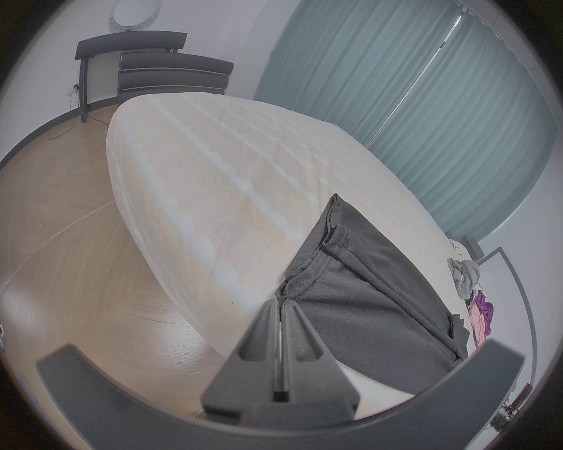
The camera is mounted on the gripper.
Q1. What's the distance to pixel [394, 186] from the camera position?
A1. 62.9 cm

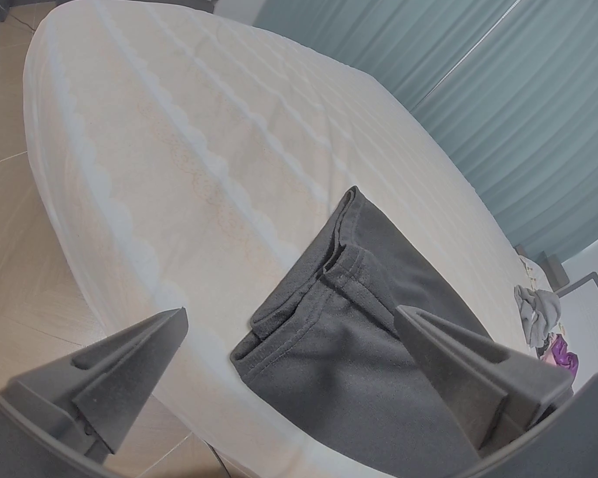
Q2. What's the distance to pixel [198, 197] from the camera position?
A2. 13.7 cm

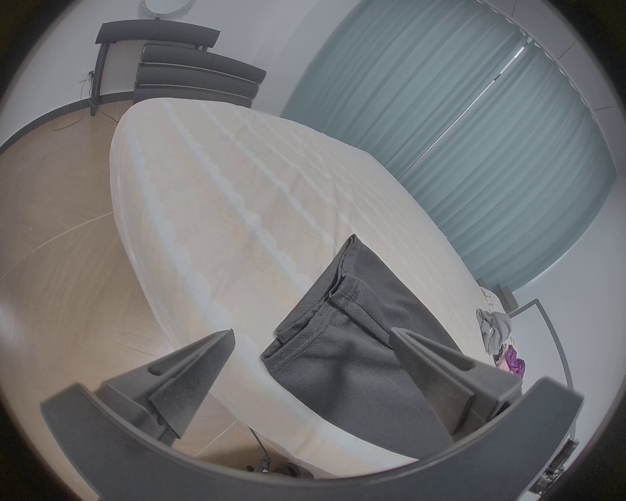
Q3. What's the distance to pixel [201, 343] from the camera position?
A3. 6.8 cm

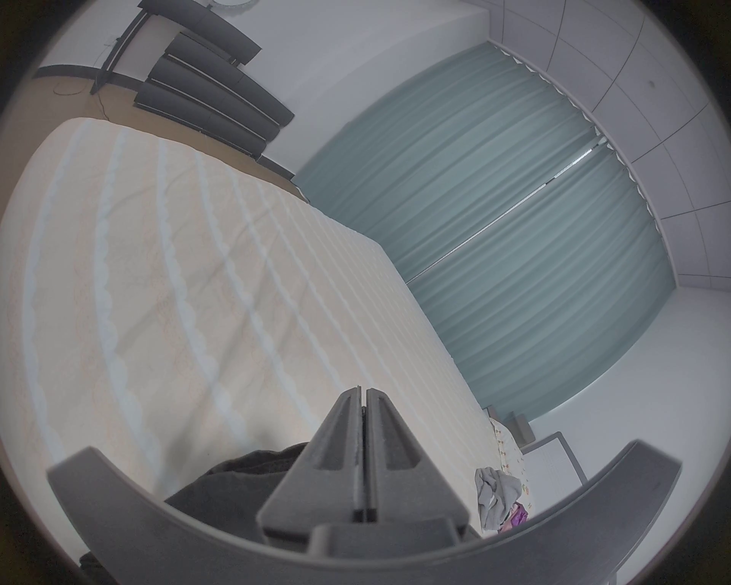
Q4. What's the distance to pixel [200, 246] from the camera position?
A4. 20.1 cm

